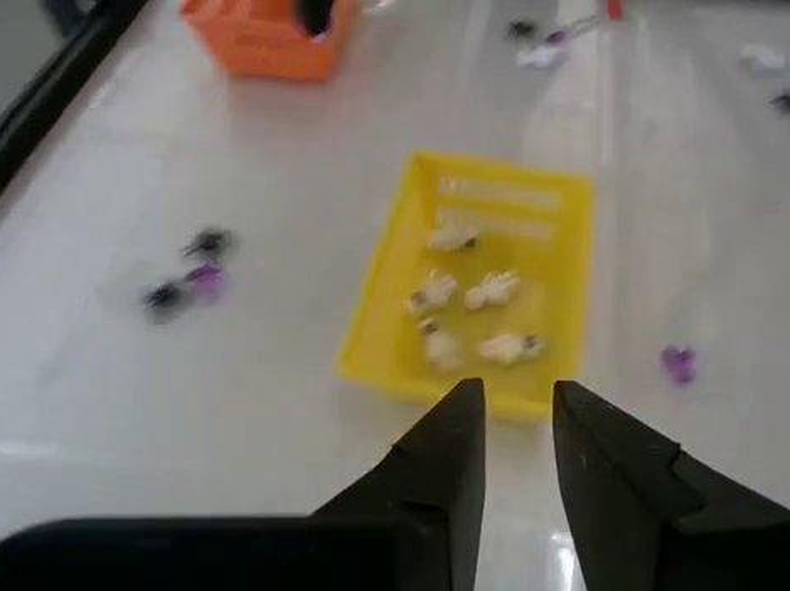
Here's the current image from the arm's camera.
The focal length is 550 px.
Would tapping the black spider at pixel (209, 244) from the left move it closer to the middle of the image?
1) yes
2) no
1) yes
Viewed upside down, would the black spider look higher in the photo than the small purple trinket at pixel (677, 356)?
1) no
2) yes
1) no
Going left to right through the image, is the small white trinket at pixel (494, 292) the first of the small white trinket at pixel (494, 292) and the black spider you would count?
1) no
2) yes
1) no
Pick the item nearer the photo's left edge: the small white trinket at pixel (494, 292) or the small purple trinket at pixel (677, 356)?
1) the small purple trinket
2) the small white trinket
2) the small white trinket
